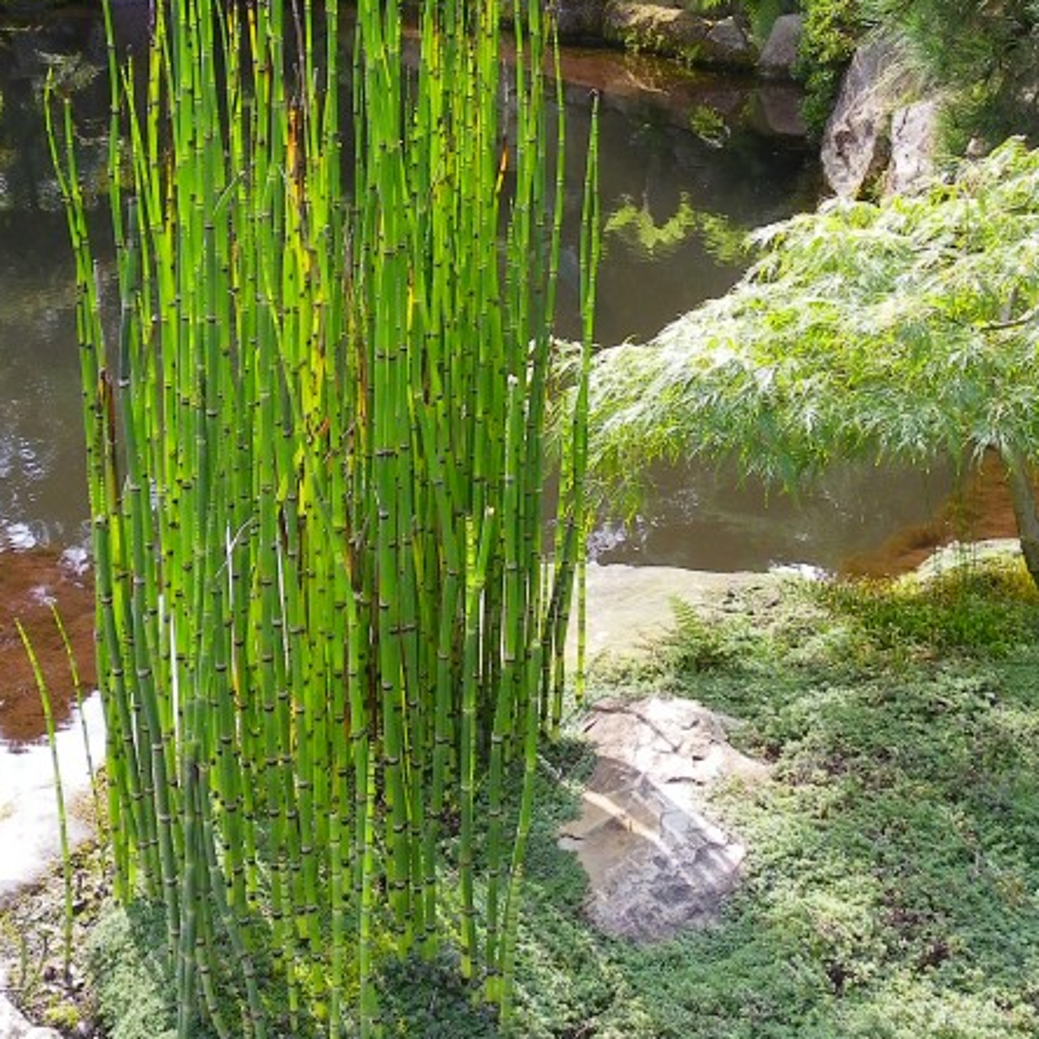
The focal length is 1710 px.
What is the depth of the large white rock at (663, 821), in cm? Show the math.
Edge pixels: (660, 697), (660, 941)
Real size ≈ 23.9 cm
Apparent size = 941 − 697 = 244 px
Depth = focal length × real size ÷ apparent size = 1710 × 23.9 ÷ 244 = 167.5 cm
